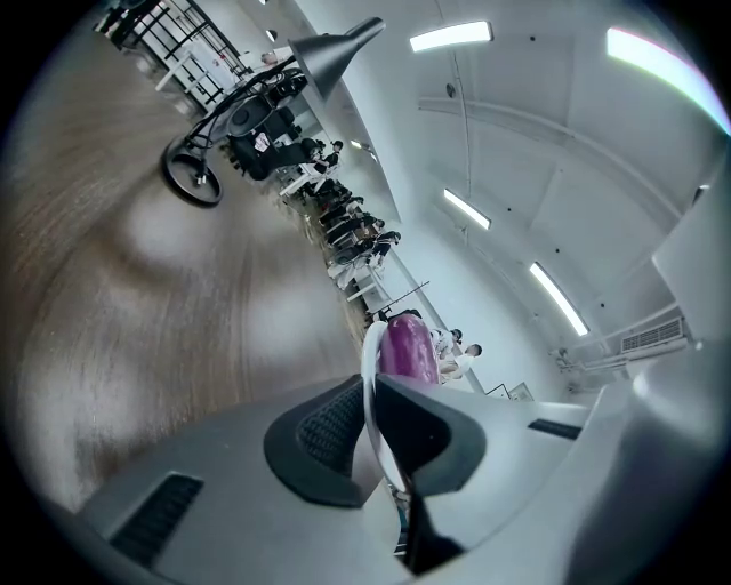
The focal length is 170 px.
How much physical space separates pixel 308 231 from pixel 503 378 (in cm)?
510.0

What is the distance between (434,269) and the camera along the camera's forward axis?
13.104ft

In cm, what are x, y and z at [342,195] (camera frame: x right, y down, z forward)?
(-81.1, -301.3, 501.0)

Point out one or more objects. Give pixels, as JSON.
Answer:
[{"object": "eggplant", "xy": [408, 347]}]

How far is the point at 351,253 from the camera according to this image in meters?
3.278

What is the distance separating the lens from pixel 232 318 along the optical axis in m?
0.205

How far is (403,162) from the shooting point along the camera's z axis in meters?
3.483

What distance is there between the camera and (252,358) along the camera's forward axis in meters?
0.203

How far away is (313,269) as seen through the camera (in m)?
0.595

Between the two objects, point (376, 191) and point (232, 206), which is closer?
point (232, 206)

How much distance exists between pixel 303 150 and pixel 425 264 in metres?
3.455

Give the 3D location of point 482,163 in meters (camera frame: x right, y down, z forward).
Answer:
(2.046, -2.283, 2.336)

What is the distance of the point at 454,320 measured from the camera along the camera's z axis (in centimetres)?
346.0

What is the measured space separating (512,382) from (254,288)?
4.336 metres

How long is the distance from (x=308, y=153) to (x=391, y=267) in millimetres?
3210

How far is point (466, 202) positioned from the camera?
8.779 feet

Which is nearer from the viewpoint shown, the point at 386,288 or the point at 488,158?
the point at 488,158

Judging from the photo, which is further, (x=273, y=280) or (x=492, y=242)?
(x=492, y=242)
